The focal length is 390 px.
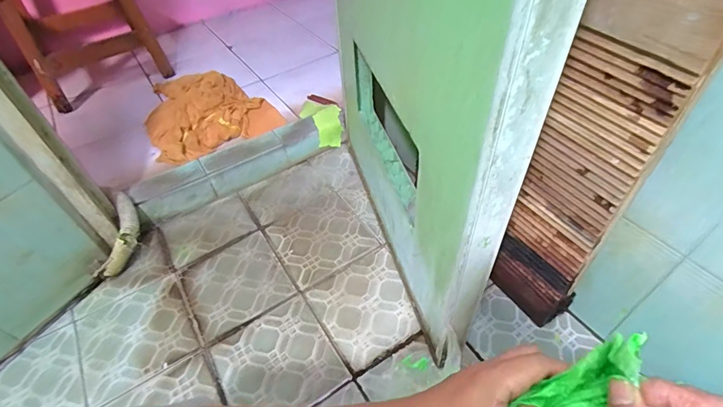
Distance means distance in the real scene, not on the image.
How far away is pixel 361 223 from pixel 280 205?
214 millimetres

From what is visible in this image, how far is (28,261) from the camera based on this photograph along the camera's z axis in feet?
2.419

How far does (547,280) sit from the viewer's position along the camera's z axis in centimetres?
64.2

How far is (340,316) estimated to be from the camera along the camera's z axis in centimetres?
75.7

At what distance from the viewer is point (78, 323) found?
31.35 inches

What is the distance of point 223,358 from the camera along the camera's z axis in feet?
2.356

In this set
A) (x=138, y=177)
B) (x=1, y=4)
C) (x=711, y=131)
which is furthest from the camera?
(x=1, y=4)

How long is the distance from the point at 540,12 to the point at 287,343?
666mm

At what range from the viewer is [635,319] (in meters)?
0.604

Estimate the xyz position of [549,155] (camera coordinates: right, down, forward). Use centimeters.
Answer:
(25.6, -6.6, 53.1)

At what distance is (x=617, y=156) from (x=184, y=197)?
0.891 m

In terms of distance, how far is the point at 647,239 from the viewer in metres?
0.535

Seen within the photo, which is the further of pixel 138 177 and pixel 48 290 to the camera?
pixel 138 177

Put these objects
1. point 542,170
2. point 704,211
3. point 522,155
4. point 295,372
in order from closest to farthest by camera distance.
point 522,155 < point 704,211 < point 542,170 < point 295,372

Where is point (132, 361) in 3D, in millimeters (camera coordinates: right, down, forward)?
(-428, 296, 729)

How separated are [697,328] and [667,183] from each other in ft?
0.711

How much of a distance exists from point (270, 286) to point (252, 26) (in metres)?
1.195

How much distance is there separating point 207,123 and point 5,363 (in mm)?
697

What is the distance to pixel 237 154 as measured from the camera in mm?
1012

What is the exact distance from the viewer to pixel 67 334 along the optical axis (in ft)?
2.560

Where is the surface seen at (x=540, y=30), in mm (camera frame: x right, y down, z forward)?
(113, -109, 246)

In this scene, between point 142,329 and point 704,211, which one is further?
point 142,329

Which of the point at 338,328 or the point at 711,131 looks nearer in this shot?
the point at 711,131
